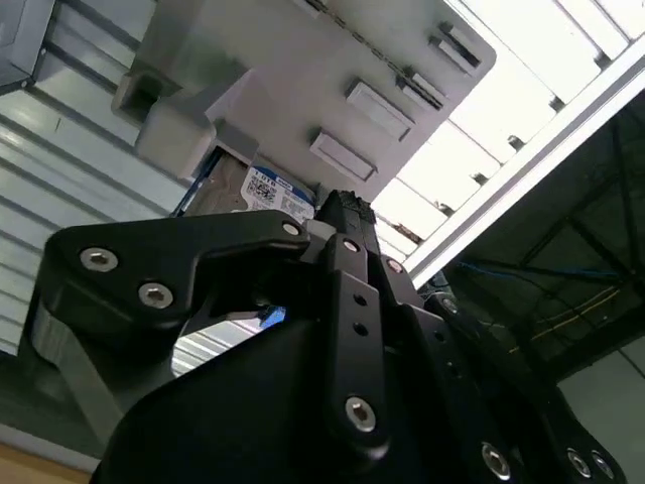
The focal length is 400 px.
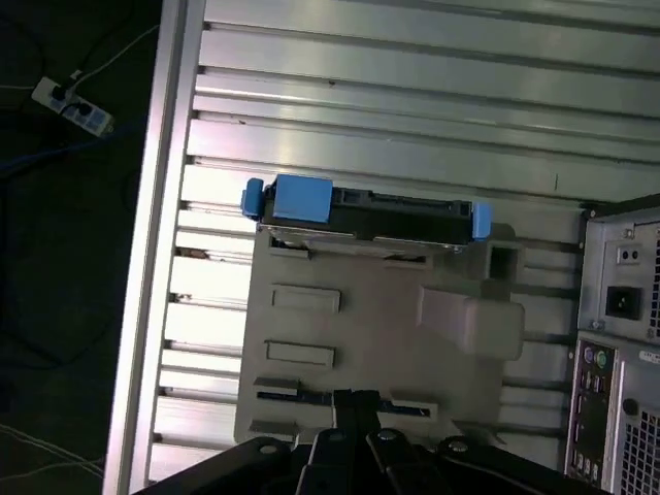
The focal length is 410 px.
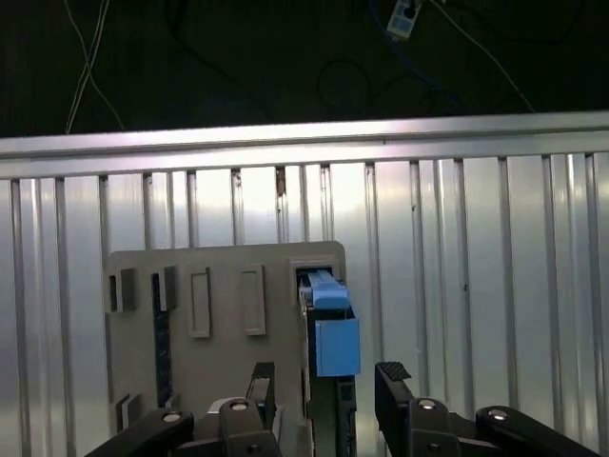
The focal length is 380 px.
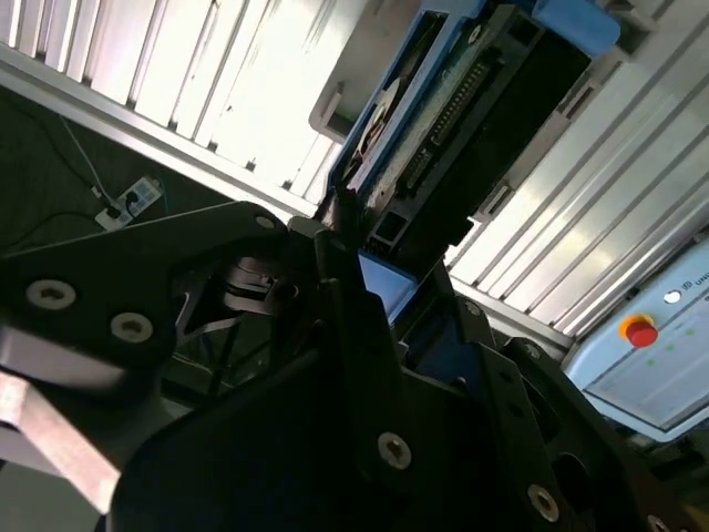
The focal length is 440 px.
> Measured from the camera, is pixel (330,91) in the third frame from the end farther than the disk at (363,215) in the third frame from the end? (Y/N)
Y.
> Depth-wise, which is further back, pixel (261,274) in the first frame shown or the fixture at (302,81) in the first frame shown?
The fixture at (302,81) in the first frame shown.
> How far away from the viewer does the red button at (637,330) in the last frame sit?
I'd estimate 47.5 cm.
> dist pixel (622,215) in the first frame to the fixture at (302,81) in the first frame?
That's roughly 133.1 cm.
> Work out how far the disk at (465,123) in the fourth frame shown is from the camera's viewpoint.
The camera is 10.5 cm from the disk at (465,123) in the fourth frame shown.
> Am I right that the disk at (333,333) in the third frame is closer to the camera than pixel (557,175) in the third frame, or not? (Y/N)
Y.
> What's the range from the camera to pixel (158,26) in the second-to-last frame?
Somewhere near 117.2 cm.
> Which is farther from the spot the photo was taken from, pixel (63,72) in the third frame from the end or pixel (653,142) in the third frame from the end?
Probably pixel (63,72) in the third frame from the end.
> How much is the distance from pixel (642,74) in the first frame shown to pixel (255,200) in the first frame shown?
About 30.3 cm apart.
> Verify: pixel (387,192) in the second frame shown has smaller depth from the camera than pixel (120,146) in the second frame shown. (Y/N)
Y.
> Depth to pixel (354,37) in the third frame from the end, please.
The depth is 35.7 cm.
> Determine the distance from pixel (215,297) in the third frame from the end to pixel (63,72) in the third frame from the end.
About 120.5 cm, straight-line.
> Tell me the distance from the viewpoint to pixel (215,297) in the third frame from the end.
35.0 cm, roughly.
